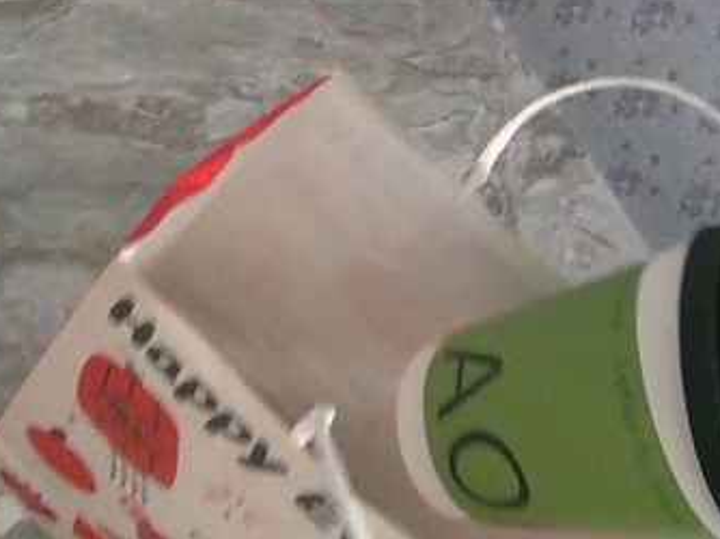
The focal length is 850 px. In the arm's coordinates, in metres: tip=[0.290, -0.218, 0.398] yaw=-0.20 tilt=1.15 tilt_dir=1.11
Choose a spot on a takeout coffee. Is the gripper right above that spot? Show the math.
Takeout coffee: at (589, 410)
Going straight down, the gripper lands: below the picture
Offset right in the picture ≈ 0.113 m
Offset up in the picture ≈ 0.053 m
Picture right, in the arm's axes = (cos(yaw), sin(yaw)) = (cos(-0.20), sin(-0.20)) = (0.980, -0.199)
Picture up, in the arm's axes = (-sin(yaw), cos(yaw)) = (0.199, 0.980)
Move = offset right * picture right + offset up * picture up = 0.113 * (0.980, -0.199) + 0.053 * (0.199, 0.980) = (0.121, 0.029) m
New position = tip + move = (0.290, -0.218) + (0.121, 0.029) = (0.411, -0.189) m
Length of the move = sqrt(0.121^2 + 0.029^2) = 0.124 m
Lined up (within 0.02 m)? 0.124 >= 0.02, so no
